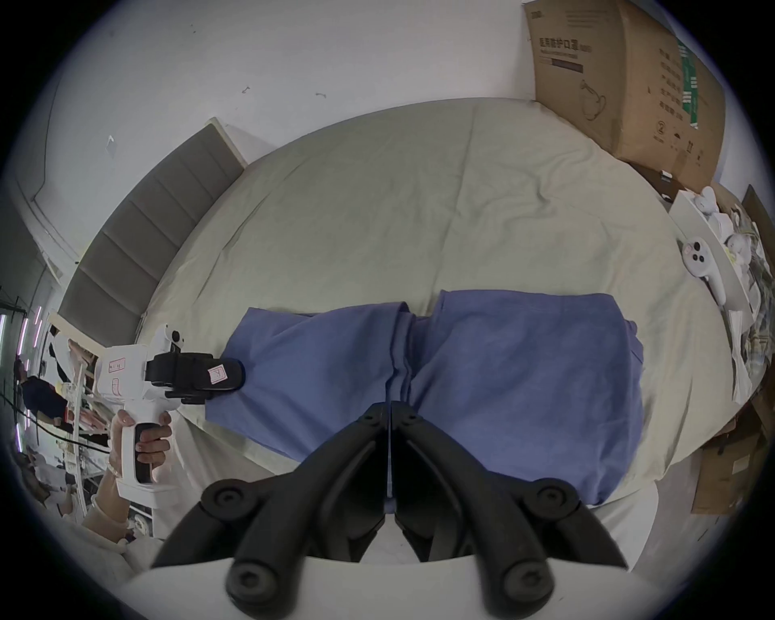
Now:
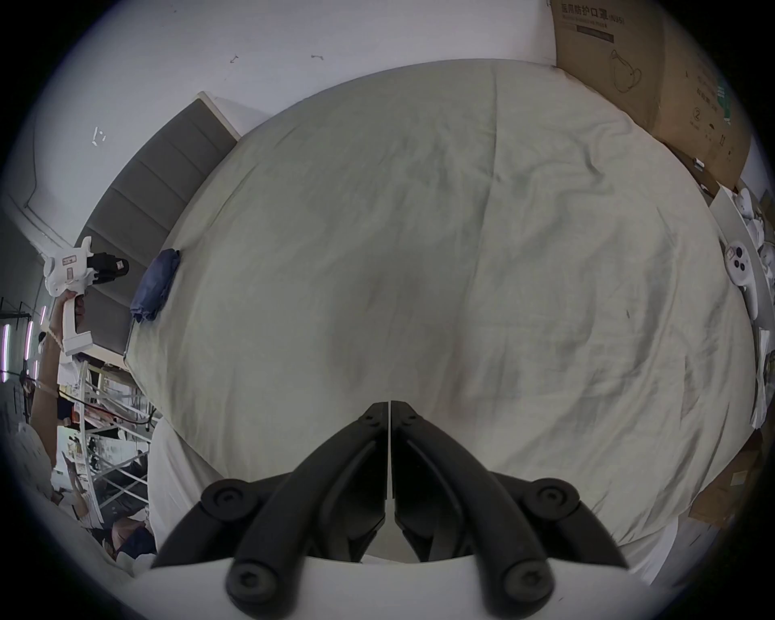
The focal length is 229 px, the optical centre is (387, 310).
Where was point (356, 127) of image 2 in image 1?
[353, 169]
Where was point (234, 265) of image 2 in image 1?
[251, 279]
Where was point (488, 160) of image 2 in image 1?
[453, 199]
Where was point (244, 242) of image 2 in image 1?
[259, 261]
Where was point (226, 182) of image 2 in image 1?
[238, 208]
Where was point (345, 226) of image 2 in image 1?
[343, 251]
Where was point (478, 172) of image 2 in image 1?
[444, 209]
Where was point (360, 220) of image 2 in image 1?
[354, 248]
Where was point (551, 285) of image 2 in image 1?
[491, 288]
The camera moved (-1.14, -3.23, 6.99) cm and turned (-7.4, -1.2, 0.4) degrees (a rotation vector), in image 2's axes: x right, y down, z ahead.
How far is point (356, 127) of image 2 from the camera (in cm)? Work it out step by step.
Match in image 1: (353, 169)
Lens distortion: too large to triangulate
Depth: about 32.2 cm
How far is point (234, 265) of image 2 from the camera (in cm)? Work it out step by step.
Match in image 1: (251, 279)
Lens distortion: too large to triangulate
Depth: about 27.0 cm
